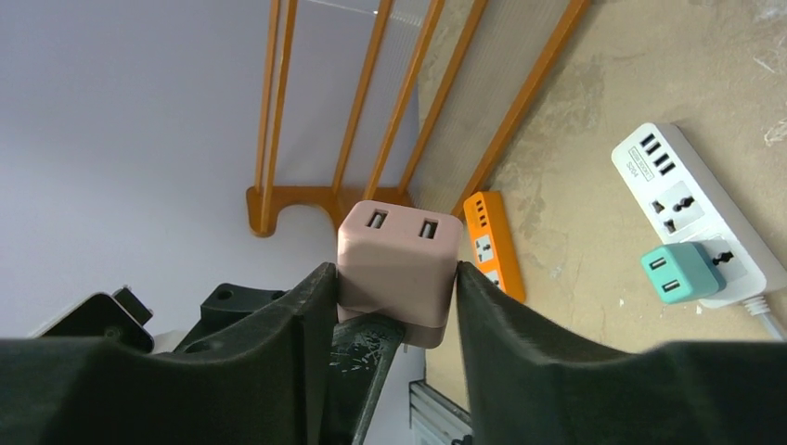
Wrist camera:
What is the remaining forward travel for the fingers to reach the orange power strip seen at (496, 261) (cm)? Answer in JSON.
Answer: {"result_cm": 21.6}
Does aligning the hand with the orange power strip seen at (496, 261) involve moving right? Answer in JSON.
Answer: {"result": true}
Looking at the image, how far left or right of the fingertips is the white power strip seen at (690, 209) (cm)? Answer in JSON. Count right as positive.
Answer: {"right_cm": 23.0}
Do we move right or left to line up with the teal two-port plug? Answer in JSON.
Answer: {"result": "right"}
Estimate how much forward motion is left before the fingertips come level with the teal two-port plug. I need it in cm. Answer in JSON.
Answer: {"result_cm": 6.7}
How far forward until the jaws are level with the white power strip seen at (690, 209) (cm)? Answer in JSON.
Answer: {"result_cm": 12.8}
